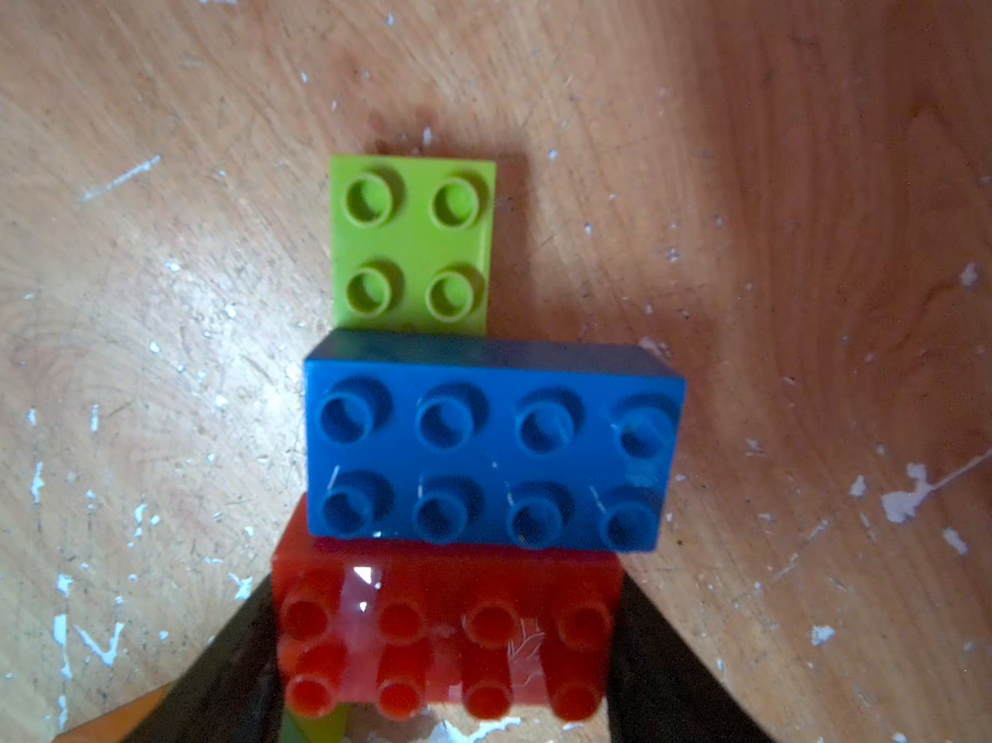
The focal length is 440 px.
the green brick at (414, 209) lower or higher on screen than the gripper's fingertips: higher
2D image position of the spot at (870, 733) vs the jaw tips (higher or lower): lower
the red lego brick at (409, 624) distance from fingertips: 2 cm
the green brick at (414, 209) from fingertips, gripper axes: left: 1 cm / up: 7 cm / forward: 3 cm
